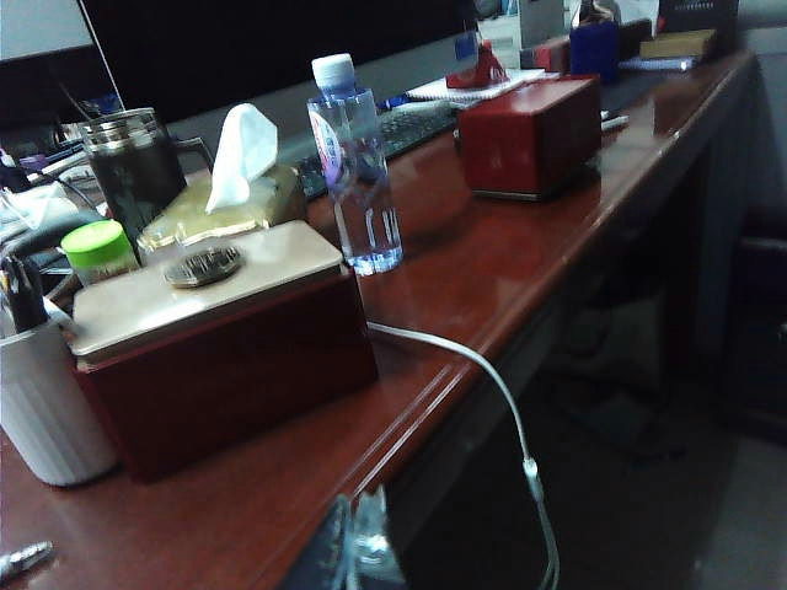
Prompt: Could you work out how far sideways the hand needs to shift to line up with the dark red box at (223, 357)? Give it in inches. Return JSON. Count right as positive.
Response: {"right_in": -3.8}

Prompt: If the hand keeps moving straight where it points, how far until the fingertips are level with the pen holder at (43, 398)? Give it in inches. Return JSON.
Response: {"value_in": 6.4}

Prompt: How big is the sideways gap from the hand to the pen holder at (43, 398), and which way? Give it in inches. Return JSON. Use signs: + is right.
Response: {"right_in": -7.4}

